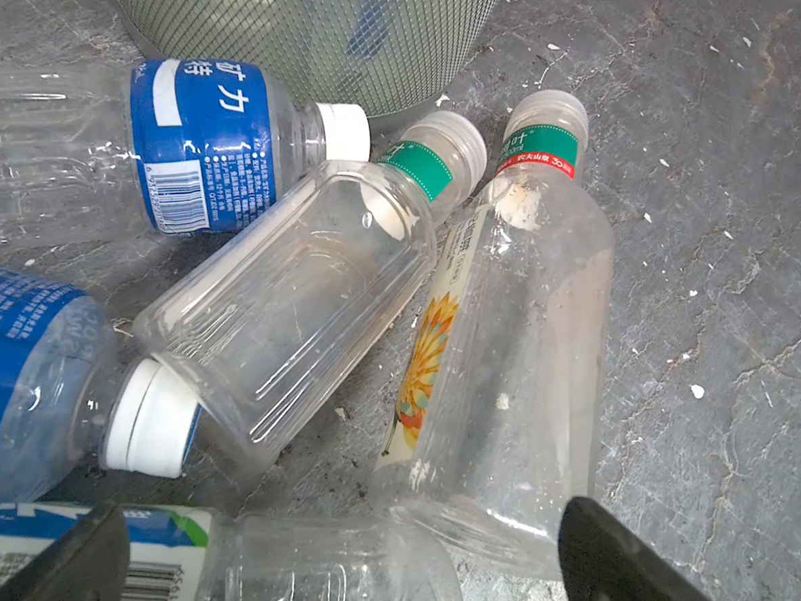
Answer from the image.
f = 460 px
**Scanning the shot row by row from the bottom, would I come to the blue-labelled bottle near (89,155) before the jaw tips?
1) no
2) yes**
1

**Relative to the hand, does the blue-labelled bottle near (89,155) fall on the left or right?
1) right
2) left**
2

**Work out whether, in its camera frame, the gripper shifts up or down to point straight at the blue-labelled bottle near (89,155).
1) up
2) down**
1

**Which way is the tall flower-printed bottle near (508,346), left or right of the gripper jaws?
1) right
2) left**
1

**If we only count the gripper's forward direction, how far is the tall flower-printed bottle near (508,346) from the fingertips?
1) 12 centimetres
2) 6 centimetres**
2

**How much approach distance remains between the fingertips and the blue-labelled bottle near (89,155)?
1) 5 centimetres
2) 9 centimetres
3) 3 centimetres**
2

